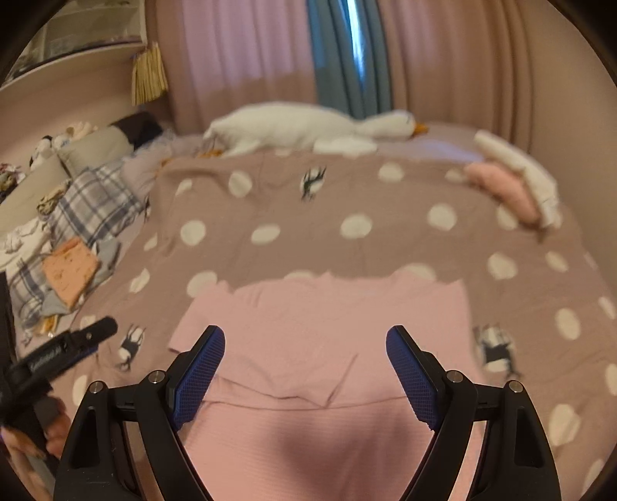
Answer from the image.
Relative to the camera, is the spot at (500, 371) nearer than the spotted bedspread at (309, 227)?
yes
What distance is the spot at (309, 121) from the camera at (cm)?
roughly 66.4 cm
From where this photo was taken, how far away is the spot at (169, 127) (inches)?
roughly 50.3 in
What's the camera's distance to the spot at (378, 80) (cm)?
roughly 90.8 cm
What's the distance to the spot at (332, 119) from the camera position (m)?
roughly 0.704 m
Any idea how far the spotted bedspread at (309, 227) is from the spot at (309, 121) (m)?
roughly 0.401 m
